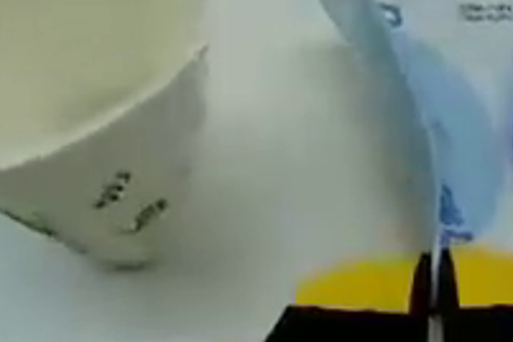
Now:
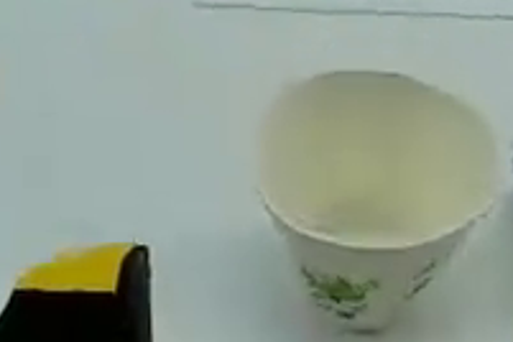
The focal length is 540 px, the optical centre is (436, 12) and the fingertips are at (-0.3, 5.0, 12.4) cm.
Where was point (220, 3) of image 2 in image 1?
out of view
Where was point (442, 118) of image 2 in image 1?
out of view
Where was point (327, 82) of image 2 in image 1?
out of view
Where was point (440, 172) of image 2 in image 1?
[146, 24]
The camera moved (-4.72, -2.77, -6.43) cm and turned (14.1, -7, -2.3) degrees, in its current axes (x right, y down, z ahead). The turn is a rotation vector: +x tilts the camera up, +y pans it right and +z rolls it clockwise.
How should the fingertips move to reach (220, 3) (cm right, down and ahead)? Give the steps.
Same point in image 1: out of view, so can't triangulate
Depth by eye ~ 31.3 cm
Right of the camera ~ -13.2 cm
Down from the camera ~ -0.5 cm
From the fingertips = (right, down, depth) - fingertips = (-13.2, -0.5, 31.3) - (-0.3, 5.0, 12.4) = (-12.9, -5.5, 18.9) cm
Between the fingers? no
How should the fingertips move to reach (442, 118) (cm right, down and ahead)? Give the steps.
Same point in image 1: out of view, so can't triangulate
Depth by eye ~ 17.1 cm
Right of the camera = (x - centre x) * depth / focal length = (442 - 436) * 17.1 / 540 = 0.2 cm
Down from the camera = (y - centre y) * depth / focal length = (118 - 12) * 17.1 / 540 = 3.4 cm
From the fingertips = (right, down, depth) - fingertips = (0.2, 3.4, 17.1) - (-0.3, 5.0, 12.4) = (0.5, -1.6, 4.7) cm
Between the fingers? no
